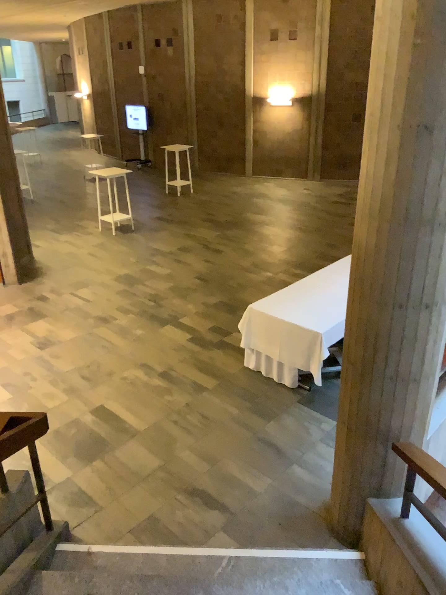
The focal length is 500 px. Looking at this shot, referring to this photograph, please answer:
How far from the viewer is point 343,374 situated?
2867mm

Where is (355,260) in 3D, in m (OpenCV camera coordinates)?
(0.69, -0.16, 2.56)

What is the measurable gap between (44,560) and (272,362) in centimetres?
270

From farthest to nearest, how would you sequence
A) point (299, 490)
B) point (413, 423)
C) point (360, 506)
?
1. point (299, 490)
2. point (360, 506)
3. point (413, 423)

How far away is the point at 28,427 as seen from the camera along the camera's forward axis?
9.45 feet

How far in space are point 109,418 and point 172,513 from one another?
1.28m

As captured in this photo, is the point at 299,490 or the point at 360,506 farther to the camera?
the point at 299,490

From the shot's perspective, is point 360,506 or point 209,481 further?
point 209,481

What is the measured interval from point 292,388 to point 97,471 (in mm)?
2000

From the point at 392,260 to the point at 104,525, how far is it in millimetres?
2580

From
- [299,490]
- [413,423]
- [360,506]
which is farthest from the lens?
[299,490]

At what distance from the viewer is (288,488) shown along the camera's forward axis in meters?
3.73

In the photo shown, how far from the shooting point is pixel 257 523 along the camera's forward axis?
3.43 meters

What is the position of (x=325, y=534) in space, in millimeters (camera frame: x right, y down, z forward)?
(685, 1616, 3295)

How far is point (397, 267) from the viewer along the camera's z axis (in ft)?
7.92

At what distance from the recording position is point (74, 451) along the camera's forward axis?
4.11 meters

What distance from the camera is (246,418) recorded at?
4520mm

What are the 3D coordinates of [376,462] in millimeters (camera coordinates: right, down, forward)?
(902, 1002, 2902)

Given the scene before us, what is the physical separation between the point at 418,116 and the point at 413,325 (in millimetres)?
1000

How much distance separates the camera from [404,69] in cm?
210

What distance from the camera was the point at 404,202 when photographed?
2281 mm

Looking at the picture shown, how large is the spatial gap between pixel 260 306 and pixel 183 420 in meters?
1.34
